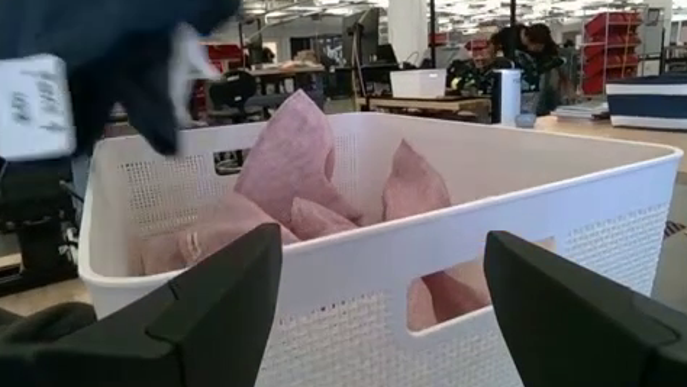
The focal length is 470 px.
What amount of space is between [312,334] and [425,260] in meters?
0.049

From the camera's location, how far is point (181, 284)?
0.074m

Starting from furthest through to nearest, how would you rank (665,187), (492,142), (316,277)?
(492,142) → (665,187) → (316,277)

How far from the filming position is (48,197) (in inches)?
25.40

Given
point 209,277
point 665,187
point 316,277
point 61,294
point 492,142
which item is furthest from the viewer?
point 61,294

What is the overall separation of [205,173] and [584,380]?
0.442 meters

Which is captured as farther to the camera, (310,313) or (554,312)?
(310,313)

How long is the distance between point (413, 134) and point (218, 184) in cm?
20.4

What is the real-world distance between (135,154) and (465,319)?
0.357 meters

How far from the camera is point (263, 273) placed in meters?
0.092

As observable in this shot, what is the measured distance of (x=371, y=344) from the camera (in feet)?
0.568

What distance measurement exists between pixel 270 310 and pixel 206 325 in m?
0.034

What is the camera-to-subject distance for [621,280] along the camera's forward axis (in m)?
0.230

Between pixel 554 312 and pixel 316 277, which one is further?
pixel 316 277

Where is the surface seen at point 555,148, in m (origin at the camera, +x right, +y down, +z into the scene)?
(0.140, -0.030, 0.311)

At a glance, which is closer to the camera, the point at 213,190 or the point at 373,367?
the point at 373,367

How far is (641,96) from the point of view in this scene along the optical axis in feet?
3.934

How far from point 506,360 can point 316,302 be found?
0.103 meters

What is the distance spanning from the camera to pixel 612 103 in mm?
1262

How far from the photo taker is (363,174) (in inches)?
21.10

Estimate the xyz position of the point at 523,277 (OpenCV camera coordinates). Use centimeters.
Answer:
(3.3, 1.6, 8.8)

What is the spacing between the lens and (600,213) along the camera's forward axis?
21.0 centimetres

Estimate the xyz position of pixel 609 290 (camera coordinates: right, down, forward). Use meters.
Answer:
(0.042, 0.015, 0.075)
